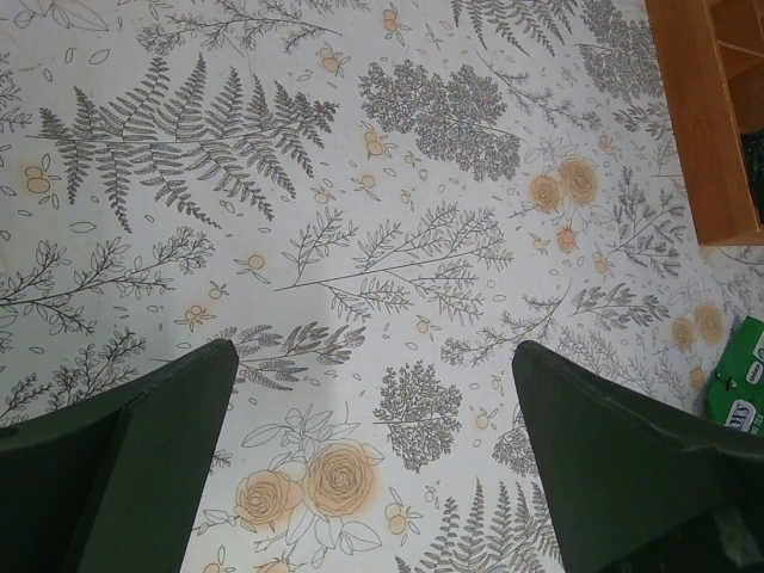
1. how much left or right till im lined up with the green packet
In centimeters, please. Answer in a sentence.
The left/right displacement of the green packet relative to the tool tip is 30.5cm to the right.
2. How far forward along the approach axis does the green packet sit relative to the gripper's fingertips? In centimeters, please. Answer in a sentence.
Counting only the direction the gripper points, the green packet is ahead of the jaw tips by 10.5cm.
